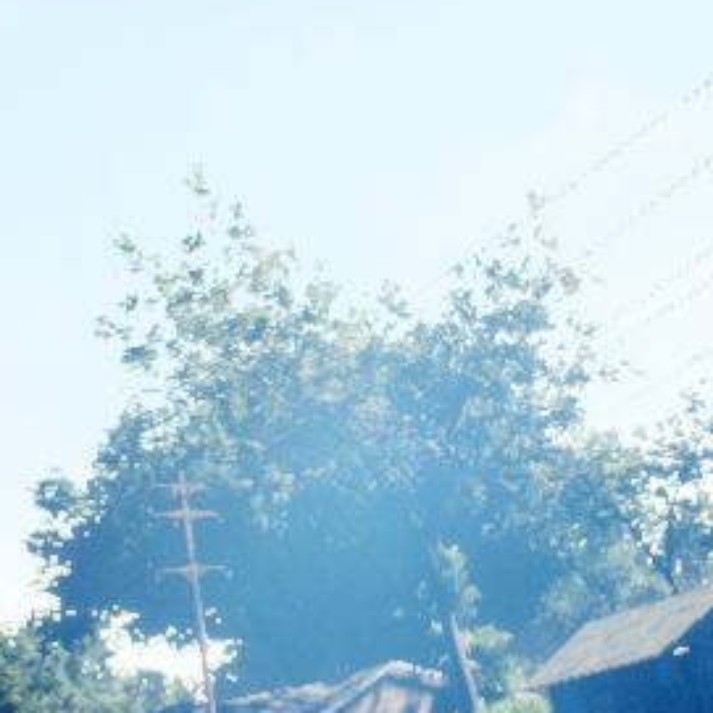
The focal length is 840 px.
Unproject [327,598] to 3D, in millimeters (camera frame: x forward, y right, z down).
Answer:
(65202, -1951, 19043)

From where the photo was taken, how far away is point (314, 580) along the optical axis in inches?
2674

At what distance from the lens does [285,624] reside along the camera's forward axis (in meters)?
73.4

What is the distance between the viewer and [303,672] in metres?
77.4

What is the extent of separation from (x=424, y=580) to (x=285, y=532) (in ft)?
40.9

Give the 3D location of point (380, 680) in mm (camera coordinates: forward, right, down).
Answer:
(45586, 1482, 17908)

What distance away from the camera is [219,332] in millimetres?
45175

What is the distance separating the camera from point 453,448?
122 ft

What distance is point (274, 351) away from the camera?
40.5m

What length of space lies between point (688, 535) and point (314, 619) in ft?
118

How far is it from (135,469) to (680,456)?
150 feet

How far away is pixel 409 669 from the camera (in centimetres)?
4708

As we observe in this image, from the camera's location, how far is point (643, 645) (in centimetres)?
3193

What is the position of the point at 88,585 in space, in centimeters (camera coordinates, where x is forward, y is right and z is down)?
(7858, -2390, 2113)

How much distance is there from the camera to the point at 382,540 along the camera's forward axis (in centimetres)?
6648

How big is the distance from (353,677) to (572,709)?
16.1m

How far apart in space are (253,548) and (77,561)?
21.6m
